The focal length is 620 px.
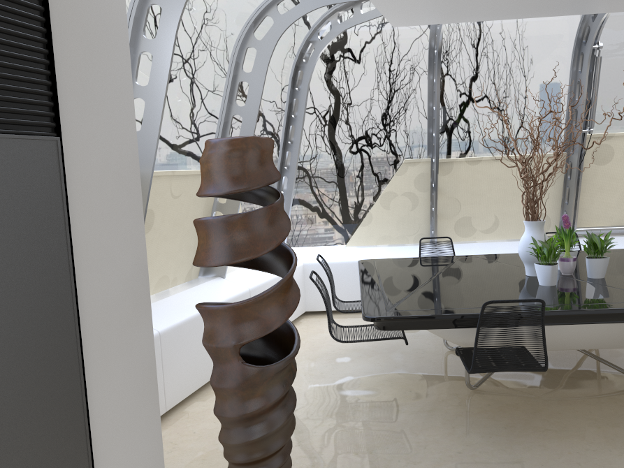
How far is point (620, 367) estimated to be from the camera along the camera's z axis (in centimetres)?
459

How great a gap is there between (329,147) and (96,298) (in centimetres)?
536

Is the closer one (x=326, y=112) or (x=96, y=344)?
(x=96, y=344)

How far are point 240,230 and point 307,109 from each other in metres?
4.59

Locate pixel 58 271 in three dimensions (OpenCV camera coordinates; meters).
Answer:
(-0.77, 0.11, 1.87)

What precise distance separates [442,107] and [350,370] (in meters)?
3.35

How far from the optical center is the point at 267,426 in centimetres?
280

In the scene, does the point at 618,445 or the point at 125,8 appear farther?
the point at 618,445

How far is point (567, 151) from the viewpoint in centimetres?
707

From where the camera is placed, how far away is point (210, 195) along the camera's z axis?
8.87ft

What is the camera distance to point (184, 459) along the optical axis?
365 cm

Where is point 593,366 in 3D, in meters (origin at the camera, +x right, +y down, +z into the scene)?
(2.26, 1.06, 4.94)

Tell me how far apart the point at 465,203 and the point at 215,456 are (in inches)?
184

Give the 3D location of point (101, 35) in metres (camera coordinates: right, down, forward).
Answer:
(-0.72, -0.67, 2.13)

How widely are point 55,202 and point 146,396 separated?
86cm

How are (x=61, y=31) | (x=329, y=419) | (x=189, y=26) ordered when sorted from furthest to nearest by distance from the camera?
(x=189, y=26), (x=329, y=419), (x=61, y=31)

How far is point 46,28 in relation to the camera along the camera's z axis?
1863 mm

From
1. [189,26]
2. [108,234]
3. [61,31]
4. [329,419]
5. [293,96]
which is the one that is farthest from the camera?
[293,96]

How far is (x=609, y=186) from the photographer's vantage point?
23.5 feet

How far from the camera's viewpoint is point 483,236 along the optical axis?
7474mm

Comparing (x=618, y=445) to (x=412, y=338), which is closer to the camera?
(x=618, y=445)

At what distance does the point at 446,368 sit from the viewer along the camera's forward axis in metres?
5.07

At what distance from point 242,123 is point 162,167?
3.35ft
